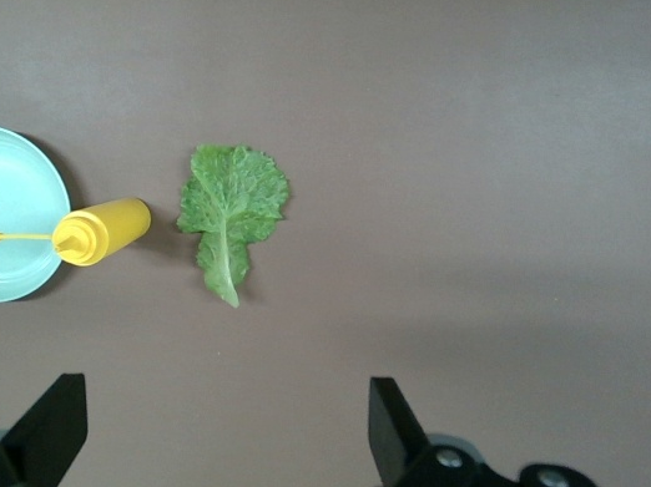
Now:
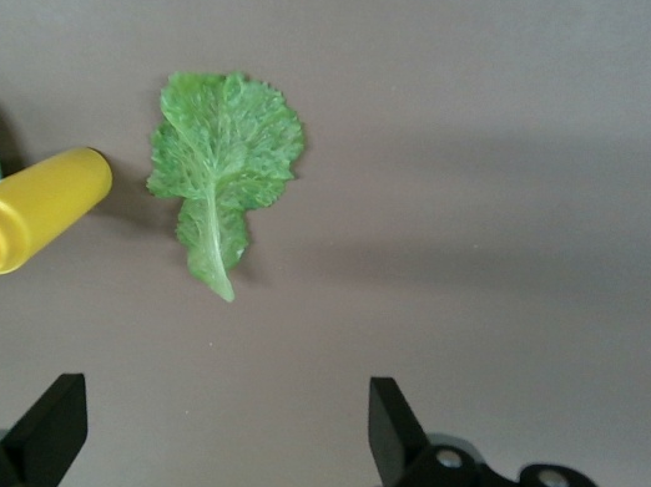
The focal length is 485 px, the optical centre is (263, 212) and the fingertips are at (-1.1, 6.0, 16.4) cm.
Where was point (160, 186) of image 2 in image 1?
[186, 223]
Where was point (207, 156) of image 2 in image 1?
[221, 201]
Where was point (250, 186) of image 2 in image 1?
[250, 224]
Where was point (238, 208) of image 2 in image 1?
[242, 240]
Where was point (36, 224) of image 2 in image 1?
[111, 234]
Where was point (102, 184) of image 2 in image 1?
[144, 223]
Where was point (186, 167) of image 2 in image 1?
[205, 210]
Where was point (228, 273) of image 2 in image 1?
[235, 287]
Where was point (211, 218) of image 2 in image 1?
[223, 245]
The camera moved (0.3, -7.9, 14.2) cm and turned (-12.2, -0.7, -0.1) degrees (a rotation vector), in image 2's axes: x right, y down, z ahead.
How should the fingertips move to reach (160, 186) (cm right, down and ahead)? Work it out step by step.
Same point in image 1: (186, 223)
Lens distortion: small
With the camera's turn undone = (186, 223) rotated by (12.2, 0.7, 0.1) degrees = (191, 119)
Shift in y = 119 - 186 = -67 px
Pixels from centre = 119 - 212 = -93 px
Depth = (focal length * move down - pixels from centre * move ahead) / shift = (485 * (-7.9) - (-93) * 14.2) / (-67) = (-3831.5 - (-1320.6)) / (-67) = -2510.9 / (-67) = 37.5 cm
Right of the camera = (x - centre x) * depth / focal length = (160 - 263) * 37.5 / 485 = -8.0 cm
Down from the camera = (y - centre y) * depth / focal length = (186 - 212) * 37.5 / 485 = -2.0 cm
Offset = (right, down, depth) - fingertips = (-8.0, -2.0, 37.5) - (-1.1, 6.0, 16.4) = (-6.9, -8.0, 21.1) cm
Is that point where the fingertips would close? no
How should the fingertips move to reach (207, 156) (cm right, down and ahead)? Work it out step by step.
Same point in image 1: (221, 201)
Lens distortion: small
With the camera's turn undone = (221, 201) rotated by (12.2, 0.7, 0.1) degrees = (226, 96)
Shift in y = 96 - 156 = -60 px
Pixels from centre = 96 - 212 = -116 px
Depth = (focal length * move down - pixels from centre * move ahead) / shift = (485 * (-7.9) - (-116) * 14.2) / (-60) = (-3831.5 - (-1647.2)) / (-60) = -2184.3 / (-60) = 36.4 cm
Right of the camera = (x - centre x) * depth / focal length = (207 - 263) * 36.4 / 485 = -4.2 cm
Down from the camera = (y - centre y) * depth / focal length = (156 - 212) * 36.4 / 485 = -4.2 cm
Offset = (right, down, depth) - fingertips = (-4.2, -4.2, 36.4) - (-1.1, 6.0, 16.4) = (-3.1, -10.2, 20.0) cm
Is that point where the fingertips would close? no
